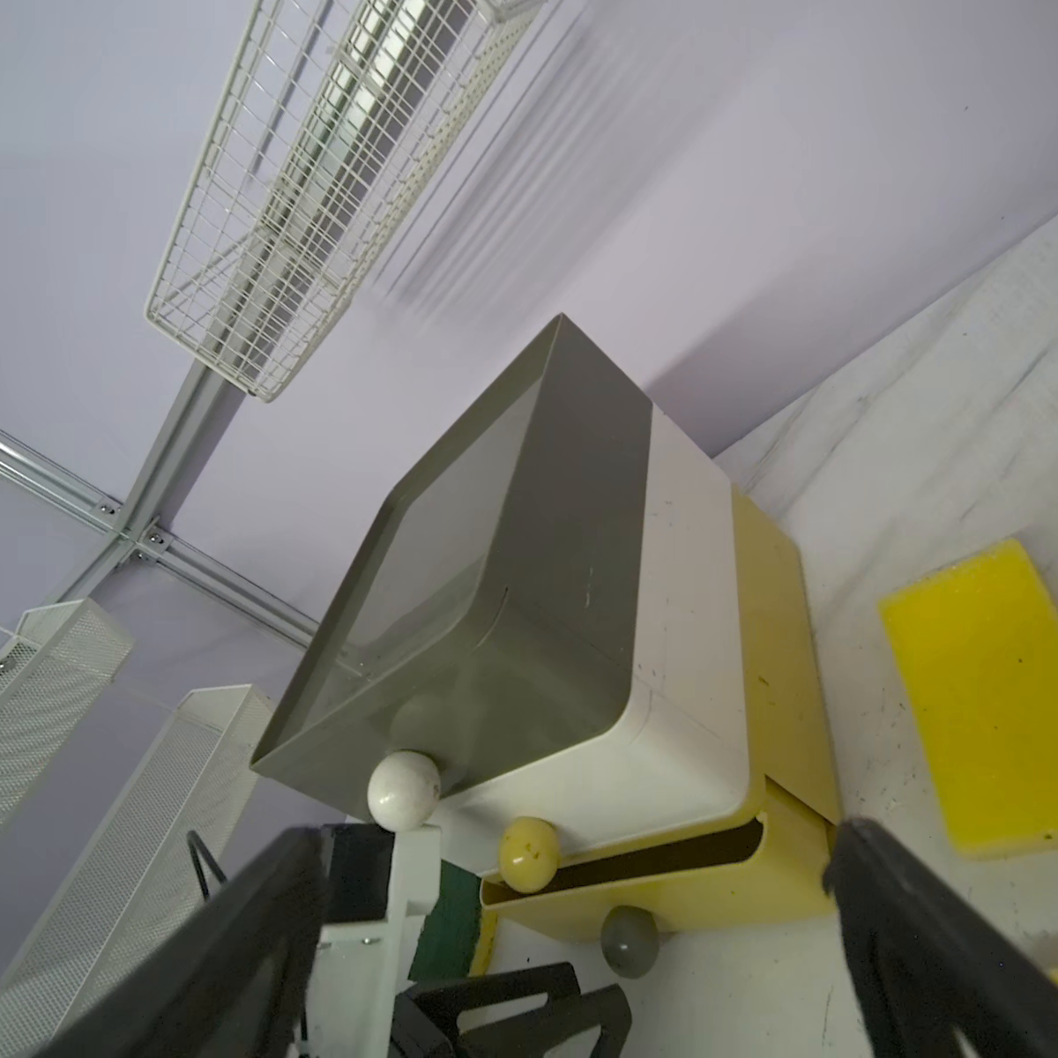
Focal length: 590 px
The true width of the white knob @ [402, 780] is 2.7 cm.
